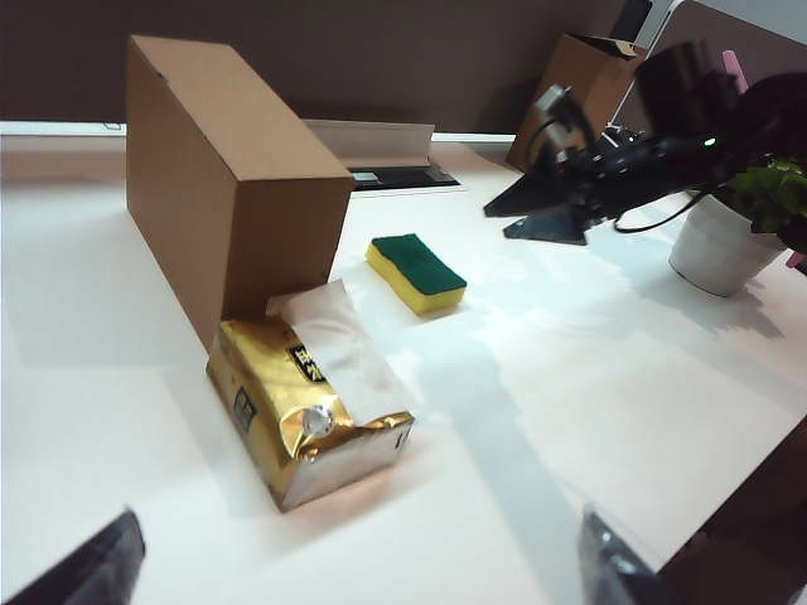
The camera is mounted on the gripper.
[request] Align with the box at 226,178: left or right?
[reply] left
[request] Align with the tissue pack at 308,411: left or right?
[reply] left
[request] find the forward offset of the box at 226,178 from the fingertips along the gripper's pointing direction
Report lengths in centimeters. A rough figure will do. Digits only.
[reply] 31
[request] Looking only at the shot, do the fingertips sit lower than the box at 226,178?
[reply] yes
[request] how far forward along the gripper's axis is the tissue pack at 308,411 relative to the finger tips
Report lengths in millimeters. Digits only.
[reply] 236
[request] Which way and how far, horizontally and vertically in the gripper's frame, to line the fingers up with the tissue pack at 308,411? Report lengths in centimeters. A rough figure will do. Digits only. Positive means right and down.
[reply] [-6, 17]
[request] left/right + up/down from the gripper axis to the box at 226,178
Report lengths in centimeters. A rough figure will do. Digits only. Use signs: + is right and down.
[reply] [-12, 3]
